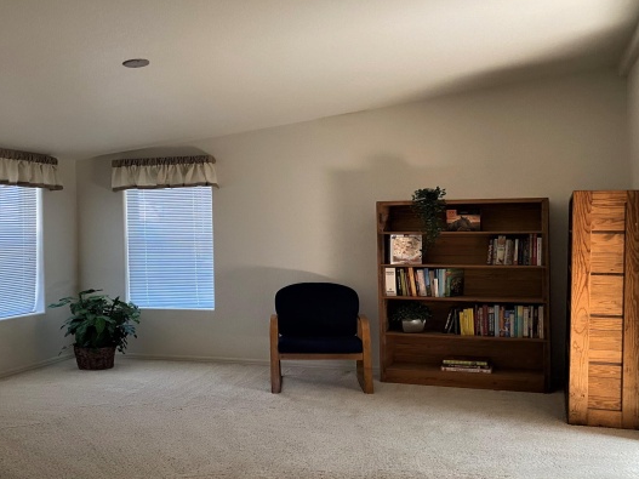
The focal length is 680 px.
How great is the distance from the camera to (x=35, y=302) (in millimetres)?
6311

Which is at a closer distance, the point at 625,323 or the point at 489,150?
the point at 625,323

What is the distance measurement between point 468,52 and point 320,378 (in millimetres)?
2797

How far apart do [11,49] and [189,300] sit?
359cm

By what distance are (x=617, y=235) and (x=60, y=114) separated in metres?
3.84

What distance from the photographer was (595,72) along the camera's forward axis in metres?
5.51

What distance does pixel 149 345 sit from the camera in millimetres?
6681

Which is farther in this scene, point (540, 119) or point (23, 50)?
point (540, 119)

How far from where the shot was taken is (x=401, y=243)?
5.61 m

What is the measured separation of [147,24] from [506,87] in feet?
11.1

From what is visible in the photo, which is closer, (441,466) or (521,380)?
(441,466)

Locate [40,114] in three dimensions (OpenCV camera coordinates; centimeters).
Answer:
(-201, -90, 477)

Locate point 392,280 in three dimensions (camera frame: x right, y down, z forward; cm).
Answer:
(58, 34, 566)

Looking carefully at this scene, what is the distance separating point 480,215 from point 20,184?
3942 mm

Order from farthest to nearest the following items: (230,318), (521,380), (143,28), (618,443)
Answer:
(230,318) > (521,380) > (618,443) > (143,28)

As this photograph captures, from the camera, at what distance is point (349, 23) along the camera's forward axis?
3660 millimetres

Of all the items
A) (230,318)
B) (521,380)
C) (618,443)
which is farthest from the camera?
(230,318)

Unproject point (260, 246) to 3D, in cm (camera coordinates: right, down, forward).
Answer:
(-55, 7, 632)

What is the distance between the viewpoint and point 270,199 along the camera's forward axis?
20.6 ft

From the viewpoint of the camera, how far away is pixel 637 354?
170 inches

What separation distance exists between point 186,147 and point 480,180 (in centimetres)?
274

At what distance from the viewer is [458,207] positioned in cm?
573

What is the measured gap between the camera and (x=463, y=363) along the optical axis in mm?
5570
